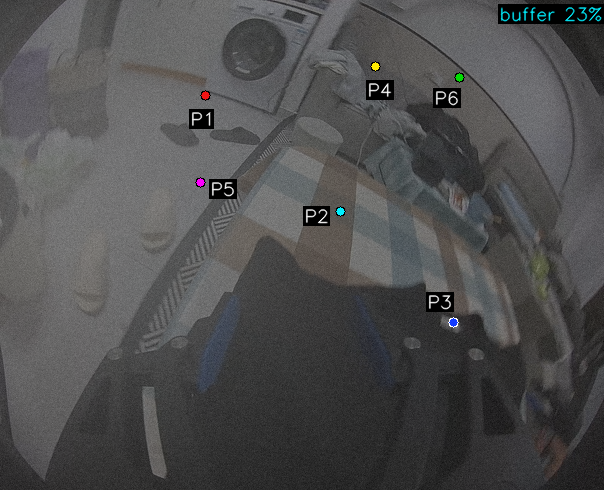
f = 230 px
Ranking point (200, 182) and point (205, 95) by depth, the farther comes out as point (205, 95).
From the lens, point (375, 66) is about 1.65m away.
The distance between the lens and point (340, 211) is 0.32m.
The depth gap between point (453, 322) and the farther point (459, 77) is 1.31m.
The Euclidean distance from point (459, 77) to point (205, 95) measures 2.60m.
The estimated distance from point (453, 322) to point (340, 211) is 0.24m.
